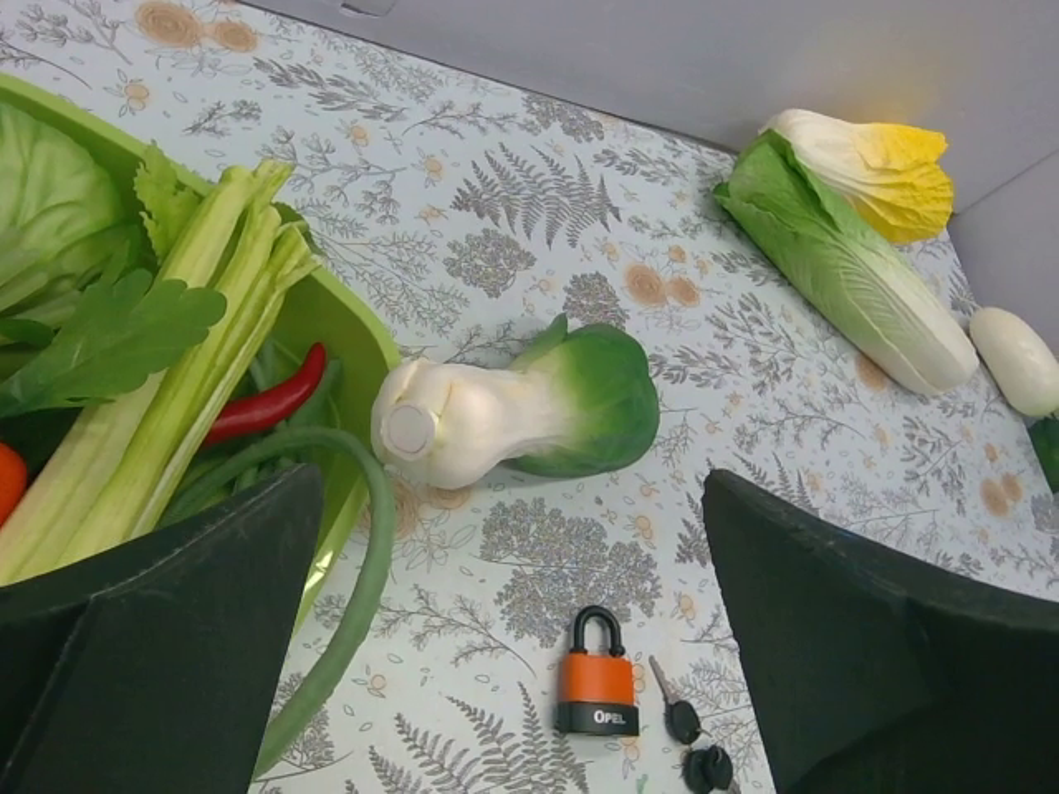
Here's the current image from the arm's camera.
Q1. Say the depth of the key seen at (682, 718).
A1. around 0.399m

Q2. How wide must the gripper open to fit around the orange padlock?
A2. around 0.042m

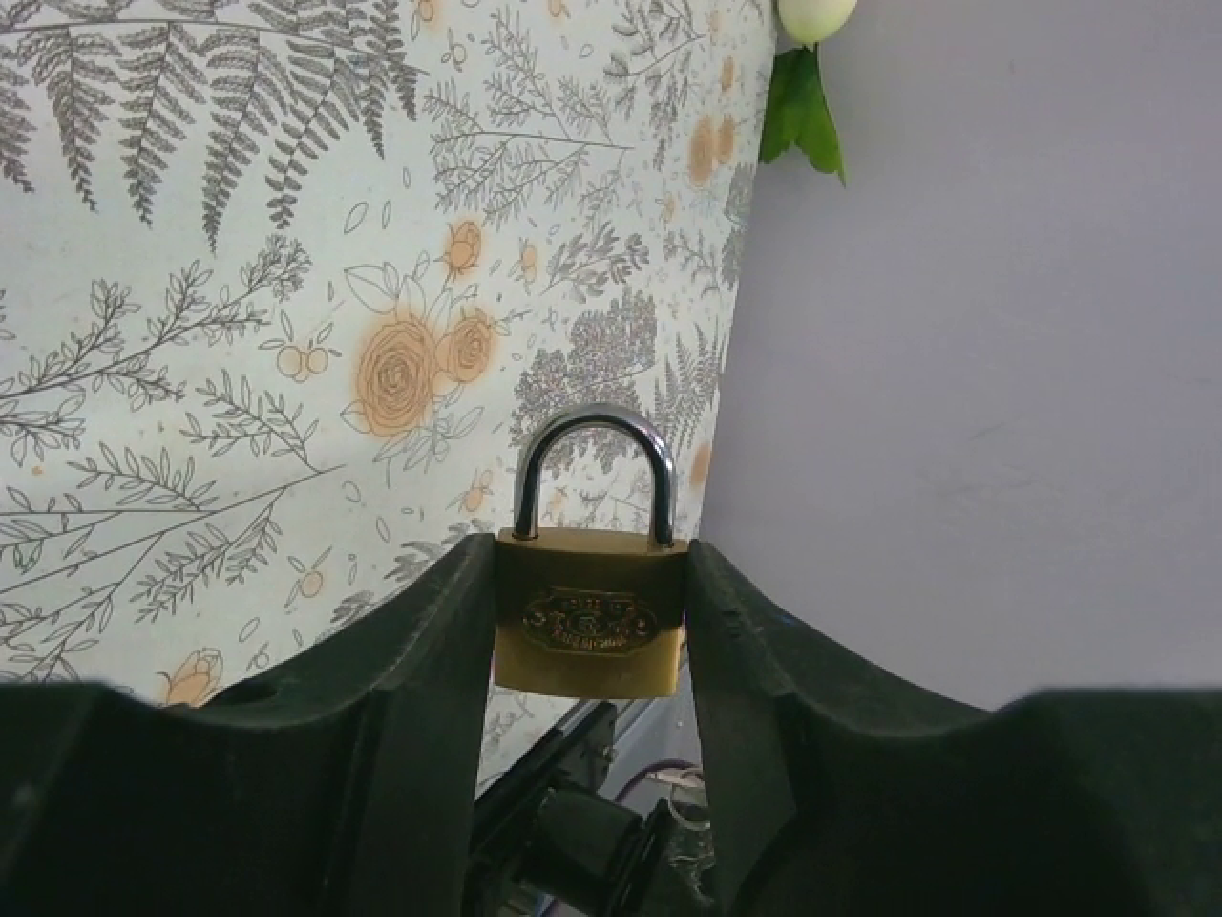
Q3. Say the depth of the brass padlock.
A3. around 0.142m

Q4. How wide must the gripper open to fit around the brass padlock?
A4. around 0.036m

